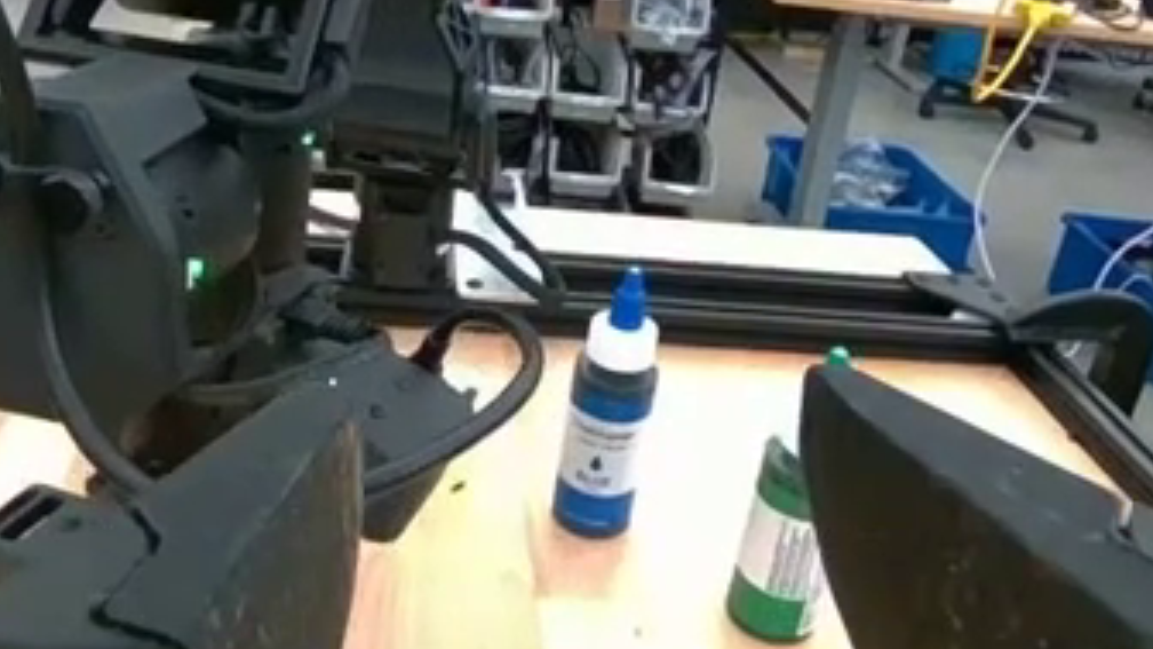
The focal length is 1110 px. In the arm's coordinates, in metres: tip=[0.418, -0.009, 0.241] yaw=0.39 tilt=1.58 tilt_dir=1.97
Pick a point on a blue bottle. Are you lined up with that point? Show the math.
Blue bottle: at (615, 413)
Where the gripper would land if lowered vertically: below the picture
Offset right in the picture ~ 0.057 m
Offset up in the picture ~ 0.290 m
Picture right, in the arm's axes = (cos(yaw), sin(yaw)) = (cos(0.39), sin(0.39)) = (0.925, 0.380)
Picture up, in the arm's axes = (-sin(yaw), cos(yaw)) = (-0.380, 0.925)
Move = offset right * picture right + offset up * picture up = 0.057 * (0.925, 0.380) + 0.290 * (-0.380, 0.925) = (-0.057, 0.290) m
New position = tip + move = (0.418, -0.009) + (-0.057, 0.290) = (0.361, 0.281) m
Distance to move = sqrt((-0.057)**2 + 0.290**2) = 0.296 m
Lined up (within 0.02 m)? 0.296 >= 0.02, so no
